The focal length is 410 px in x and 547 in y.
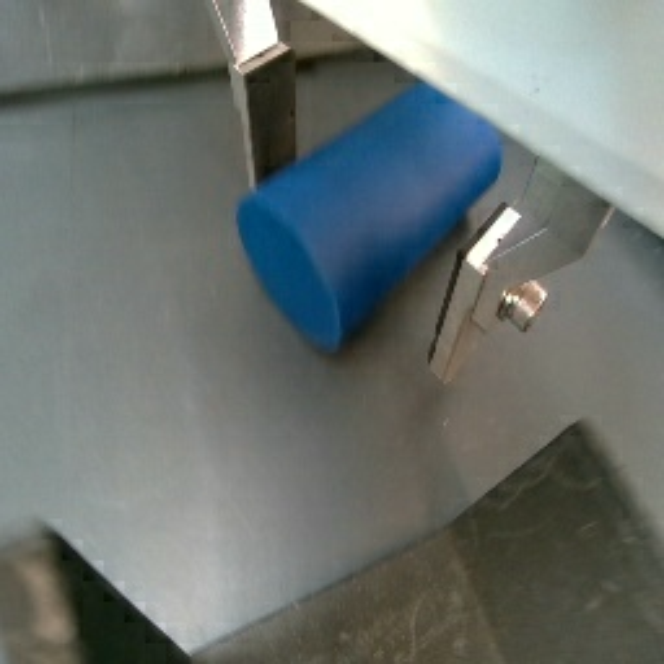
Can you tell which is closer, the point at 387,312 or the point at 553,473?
the point at 553,473

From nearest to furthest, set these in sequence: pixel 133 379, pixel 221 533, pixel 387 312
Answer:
1. pixel 221 533
2. pixel 133 379
3. pixel 387 312

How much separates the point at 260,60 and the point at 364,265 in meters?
0.063

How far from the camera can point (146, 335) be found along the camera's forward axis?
14.3 centimetres

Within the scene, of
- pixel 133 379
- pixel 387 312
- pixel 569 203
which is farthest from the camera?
pixel 387 312

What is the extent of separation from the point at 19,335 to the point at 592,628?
0.179 metres

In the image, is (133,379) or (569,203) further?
(133,379)

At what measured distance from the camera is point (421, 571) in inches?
4.17

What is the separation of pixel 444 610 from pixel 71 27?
9.80 inches

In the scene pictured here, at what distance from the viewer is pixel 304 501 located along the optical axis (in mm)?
119

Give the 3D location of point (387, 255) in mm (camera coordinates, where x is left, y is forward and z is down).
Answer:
(-21, 134, -20)

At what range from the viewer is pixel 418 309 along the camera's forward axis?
0.517ft

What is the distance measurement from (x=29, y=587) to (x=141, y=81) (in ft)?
0.728

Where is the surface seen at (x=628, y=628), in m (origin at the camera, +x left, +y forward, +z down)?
(-0.063, 0.083, 0.045)

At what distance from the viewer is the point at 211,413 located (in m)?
0.131

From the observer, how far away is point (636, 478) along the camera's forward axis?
0.426 ft

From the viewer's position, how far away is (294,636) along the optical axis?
9.7 cm

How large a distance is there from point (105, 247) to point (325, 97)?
132mm

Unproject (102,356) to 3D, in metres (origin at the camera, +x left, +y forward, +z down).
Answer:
(0.076, 0.138, 0.006)

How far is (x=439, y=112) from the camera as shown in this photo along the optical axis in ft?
0.515

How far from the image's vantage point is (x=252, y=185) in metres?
0.159

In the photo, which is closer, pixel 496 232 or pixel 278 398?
pixel 496 232

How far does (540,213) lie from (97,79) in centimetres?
21.6
